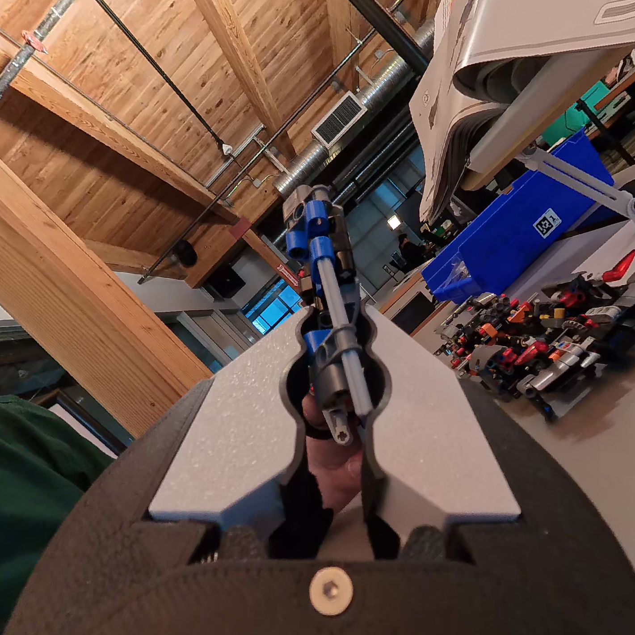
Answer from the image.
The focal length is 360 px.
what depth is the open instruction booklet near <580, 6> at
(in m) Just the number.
0.201

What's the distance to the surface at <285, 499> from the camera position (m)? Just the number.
0.069

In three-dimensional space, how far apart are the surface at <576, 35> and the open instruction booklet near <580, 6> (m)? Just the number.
0.017

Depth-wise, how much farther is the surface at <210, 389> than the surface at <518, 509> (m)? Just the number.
0.030

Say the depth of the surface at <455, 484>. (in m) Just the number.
0.065

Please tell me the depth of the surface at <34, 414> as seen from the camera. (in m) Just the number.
0.366

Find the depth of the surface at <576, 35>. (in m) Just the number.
0.198

